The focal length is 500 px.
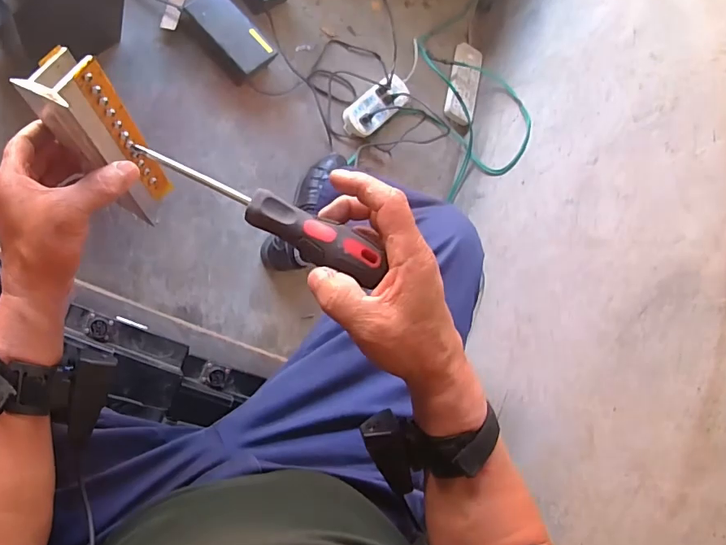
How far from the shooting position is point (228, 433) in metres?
0.465

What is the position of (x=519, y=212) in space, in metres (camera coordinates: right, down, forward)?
(0.321, -0.115, 0.972)

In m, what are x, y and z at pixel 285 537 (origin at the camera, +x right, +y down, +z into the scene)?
(-0.043, 0.179, 0.303)

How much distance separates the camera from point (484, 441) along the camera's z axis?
35.0 cm

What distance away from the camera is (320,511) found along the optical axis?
34.5cm

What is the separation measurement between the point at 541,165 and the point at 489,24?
1.651 ft

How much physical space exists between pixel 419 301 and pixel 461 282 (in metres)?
0.266

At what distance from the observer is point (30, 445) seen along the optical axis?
0.269 metres

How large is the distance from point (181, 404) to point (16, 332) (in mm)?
310

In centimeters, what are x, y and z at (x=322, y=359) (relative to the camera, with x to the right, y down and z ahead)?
(-4.2, 9.1, 52.4)

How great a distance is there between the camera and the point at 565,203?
866 millimetres

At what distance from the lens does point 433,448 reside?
0.359m

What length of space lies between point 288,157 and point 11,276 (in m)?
0.764

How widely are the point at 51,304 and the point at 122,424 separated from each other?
0.179 meters

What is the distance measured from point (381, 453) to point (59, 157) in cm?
34.5

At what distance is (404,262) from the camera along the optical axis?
319mm

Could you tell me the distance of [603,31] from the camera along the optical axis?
854 mm

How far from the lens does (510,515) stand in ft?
1.162
